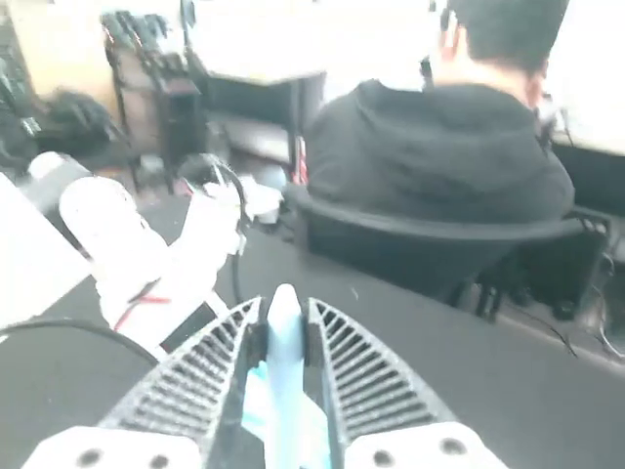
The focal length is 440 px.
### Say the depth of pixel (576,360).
I'd estimate 49.6 cm.

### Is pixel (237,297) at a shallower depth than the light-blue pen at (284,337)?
No.

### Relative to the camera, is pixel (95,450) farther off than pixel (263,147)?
No.

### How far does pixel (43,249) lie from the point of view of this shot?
Somewhere near 17.9 cm.

